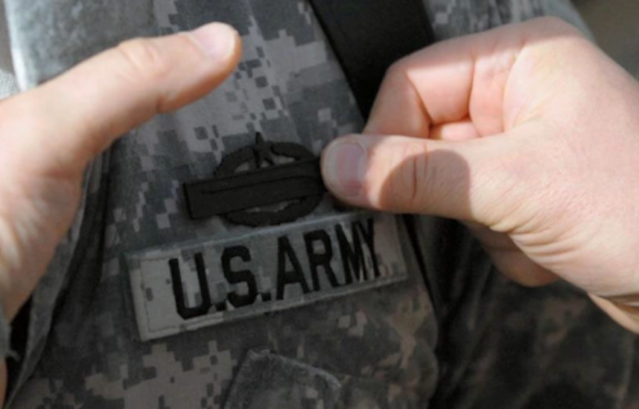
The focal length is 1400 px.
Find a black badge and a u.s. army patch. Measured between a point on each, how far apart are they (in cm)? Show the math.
Black badge: pixel (259, 185), depth: about 49.8 cm
U.s. army patch: pixel (263, 270), depth: about 49.3 cm
Difference in the image plane: about 3.0 cm
Depth difference = 49.8 - 49.3 = 0.5 cm
Total distance = sqrt(difference in the image plane^2 + depth difference^2) = sqrt(3.0^2 + 0.5^2) = 3.0 cm
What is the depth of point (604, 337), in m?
0.585
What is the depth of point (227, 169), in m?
0.495
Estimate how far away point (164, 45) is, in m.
0.419
